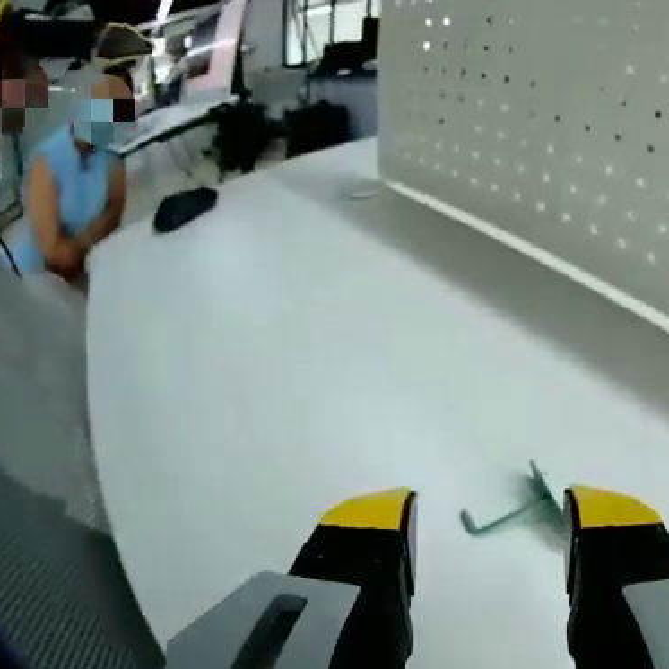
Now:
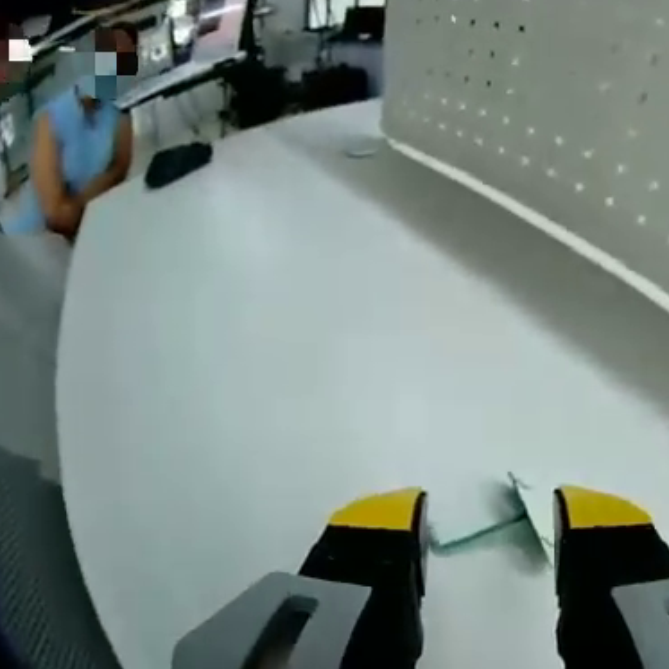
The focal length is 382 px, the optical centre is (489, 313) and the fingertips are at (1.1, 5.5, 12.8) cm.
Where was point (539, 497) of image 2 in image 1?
[556, 483]
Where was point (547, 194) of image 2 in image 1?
[538, 226]
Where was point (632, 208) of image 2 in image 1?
[613, 234]
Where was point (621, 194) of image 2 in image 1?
[603, 223]
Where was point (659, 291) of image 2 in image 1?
[641, 304]
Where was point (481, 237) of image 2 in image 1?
[482, 268]
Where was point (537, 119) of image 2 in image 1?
[524, 158]
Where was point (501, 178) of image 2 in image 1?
[494, 213]
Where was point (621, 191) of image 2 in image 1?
[603, 219]
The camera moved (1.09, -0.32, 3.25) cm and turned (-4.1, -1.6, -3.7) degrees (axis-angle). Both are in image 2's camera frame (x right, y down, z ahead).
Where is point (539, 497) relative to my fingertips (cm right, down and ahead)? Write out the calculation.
Same point in image 1: (556, 483)
Lens distortion: significant, but it mostly cancels in the depth
With the camera's turn undone = (556, 483) rotated by (4.1, 1.6, 3.7) degrees = (555, 456)
Shift in y = 456 - 497 = -41 px
Pixels from centre = 456 - 313 = 143 px
Depth = (focal length * move down - pixels from centre * move ahead) / shift = (382 * (-0.32) - 143 * 3.25) / (-41) = (-122.24 - 464.75) / (-41) = -586.99 / (-41) = 14.3 cm
Right of the camera ≈ 2.1 cm
Down from the camera ≈ 7.6 cm
From the fingertips = (right, down, depth) - fingertips = (2.1, 7.6, 14.3) - (1.1, 5.5, 12.8) = (1.0, 2.1, 1.5) cm
Would the fingertips close on that exact spot? no
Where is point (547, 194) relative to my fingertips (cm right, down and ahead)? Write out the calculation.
Same point in image 1: (538, 226)
Lens distortion: small
With the camera's turn undone = (538, 226) rotated by (4.1, 1.6, 3.7) degrees = (556, 200)
Shift in x = 556 - 547 = 9 px, too small to triangulate
Estimated depth ≈ 28.0 cm
Right of the camera ≈ 4.5 cm
Down from the camera ≈ -9.1 cm
From the fingertips = (right, down, depth) - fingertips = (4.5, -9.1, 28.0) - (1.1, 5.5, 12.8) = (3.4, -14.6, 15.2) cm
Would the fingertips close on that exact spot? no
